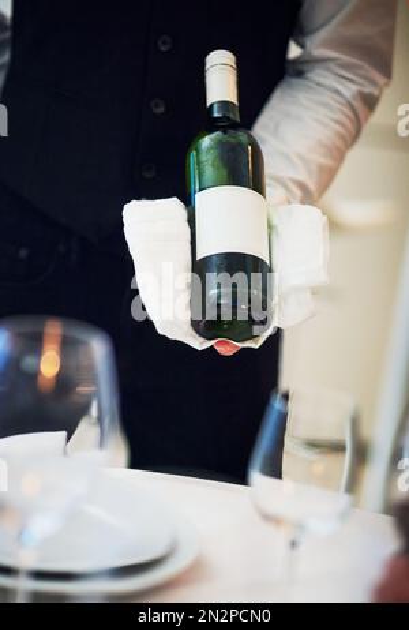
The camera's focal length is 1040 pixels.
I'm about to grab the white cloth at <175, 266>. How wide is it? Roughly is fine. 21 cm
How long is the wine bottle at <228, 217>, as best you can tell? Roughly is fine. 30 cm
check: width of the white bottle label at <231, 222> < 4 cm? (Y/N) N
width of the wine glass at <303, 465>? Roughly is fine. 8 cm
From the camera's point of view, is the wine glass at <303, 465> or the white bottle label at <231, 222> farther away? The white bottle label
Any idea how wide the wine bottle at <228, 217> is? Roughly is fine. 8 cm
